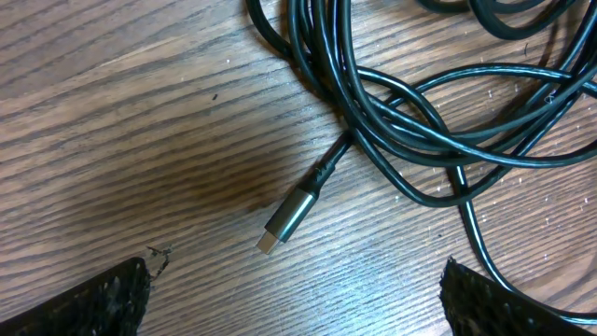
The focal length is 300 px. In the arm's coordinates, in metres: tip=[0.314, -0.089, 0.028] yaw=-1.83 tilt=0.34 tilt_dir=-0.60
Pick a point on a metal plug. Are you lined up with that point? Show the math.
Metal plug: at (290, 217)
Going straight down, the gripper lands at: (287, 233)
Gap right in the image ≈ 0.000 m
Gap up in the image ≈ 0.012 m
Image right, in the arm's axes = (cos(yaw), sin(yaw)) = (cos(-1.83), sin(-1.83)) = (-0.256, -0.967)
Image up, in the arm's axes = (-sin(yaw), cos(yaw)) = (0.967, -0.256)
Move = gap right * image right + gap up * image up = 0.000 * (-0.256, -0.967) + 0.012 * (0.967, -0.256) = (0.012, -0.003) m
New position = tip + move = (0.314, -0.089) + (0.012, -0.003) = (0.326, -0.092) m
Distance to move = sqrt(0.012^2 + (-0.003)^2) = 0.012 m
Lined up (within 0.02 m)? 0.012 < 0.02, so yes
